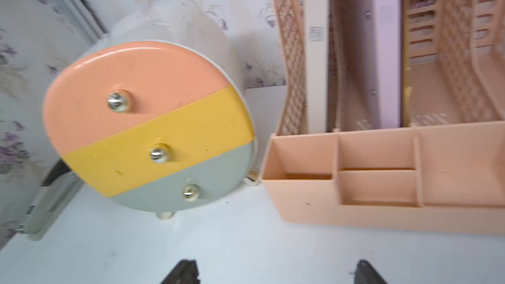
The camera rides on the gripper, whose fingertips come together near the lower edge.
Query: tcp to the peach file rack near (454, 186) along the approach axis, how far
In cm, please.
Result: Around 15.6 centimeters.
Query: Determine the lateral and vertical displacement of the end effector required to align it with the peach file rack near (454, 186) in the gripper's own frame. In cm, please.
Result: 19.8 centimeters right; 8.4 centimeters down.
